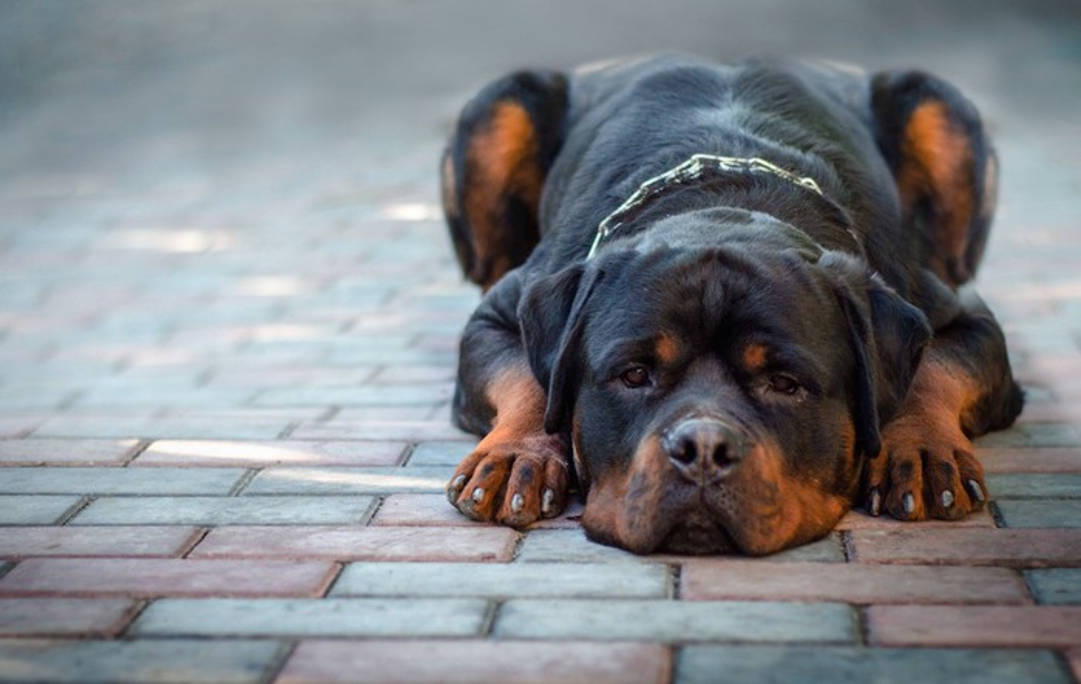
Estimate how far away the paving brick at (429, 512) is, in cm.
365.0
